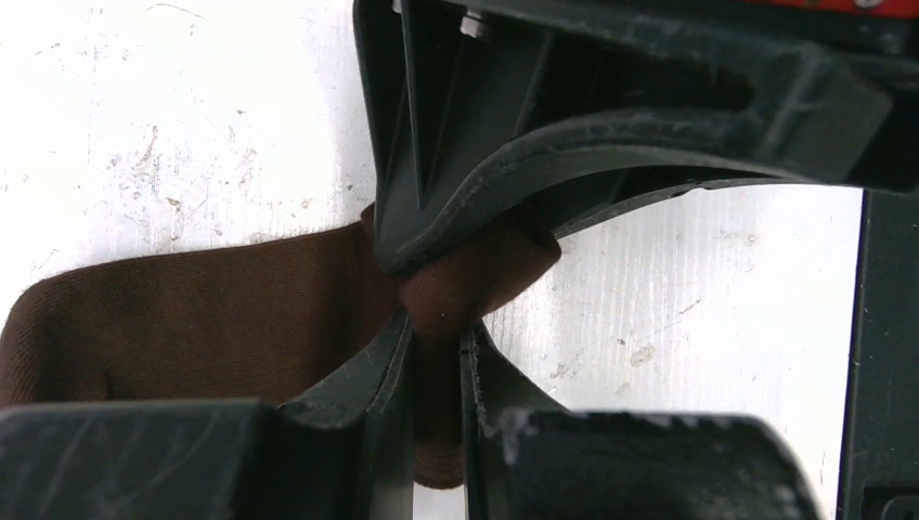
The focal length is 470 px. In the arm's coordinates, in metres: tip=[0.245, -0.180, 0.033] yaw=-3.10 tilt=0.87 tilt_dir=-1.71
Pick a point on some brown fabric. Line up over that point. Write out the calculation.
Brown fabric: at (237, 322)
Spot straight below the gripper: (440, 319)
Error right in the picture ~ -0.066 m
Error up in the picture ~ -0.003 m
Picture right, in the arm's axes = (cos(yaw), sin(yaw)) = (cos(-3.10), sin(-3.10)) = (-0.999, -0.042)
Picture up, in the arm's axes = (-sin(yaw), cos(yaw)) = (0.042, -0.999)
Move = error right * picture right + error up * picture up = -0.066 * (-0.999, -0.042) + (-0.003) * (0.042, -0.999) = (0.066, 0.006) m
New position = tip + move = (0.245, -0.180) + (0.066, 0.006) = (0.311, -0.174) m
Length of the move = sqrt(0.066**2 + 0.006**2) = 0.066 m
Lined up already (within 0.02 m)? 0.066 >= 0.02, so no
